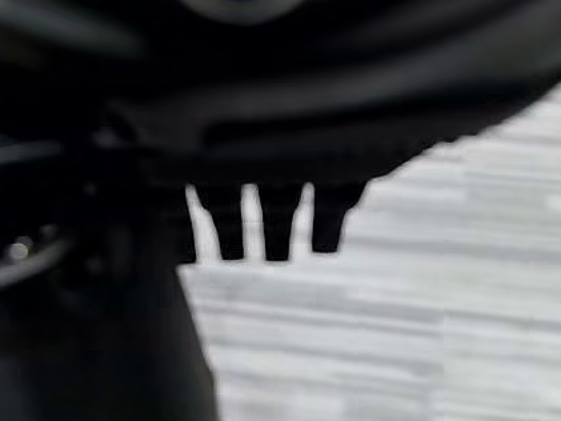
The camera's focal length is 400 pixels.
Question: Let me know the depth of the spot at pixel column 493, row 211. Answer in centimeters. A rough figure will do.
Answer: 77 centimeters from the camera.

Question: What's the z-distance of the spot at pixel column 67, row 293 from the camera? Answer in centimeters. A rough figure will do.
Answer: About 7 centimeters.

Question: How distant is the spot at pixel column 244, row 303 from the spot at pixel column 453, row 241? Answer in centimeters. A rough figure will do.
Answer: Close to 40 centimeters.

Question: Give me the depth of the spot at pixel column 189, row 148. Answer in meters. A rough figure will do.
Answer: The depth is 0.06 meters.

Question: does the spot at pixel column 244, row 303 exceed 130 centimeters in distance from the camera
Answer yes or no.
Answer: No

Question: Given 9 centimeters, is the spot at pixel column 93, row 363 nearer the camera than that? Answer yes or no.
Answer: Yes

